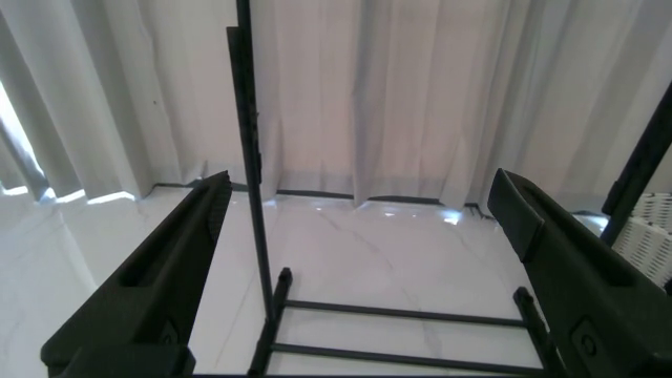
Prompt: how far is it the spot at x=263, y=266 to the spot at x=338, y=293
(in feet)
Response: Roughly 1.3 ft.

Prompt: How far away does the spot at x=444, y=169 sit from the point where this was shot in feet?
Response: Roughly 4.6 ft.

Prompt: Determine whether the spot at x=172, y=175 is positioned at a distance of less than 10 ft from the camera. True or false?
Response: True.

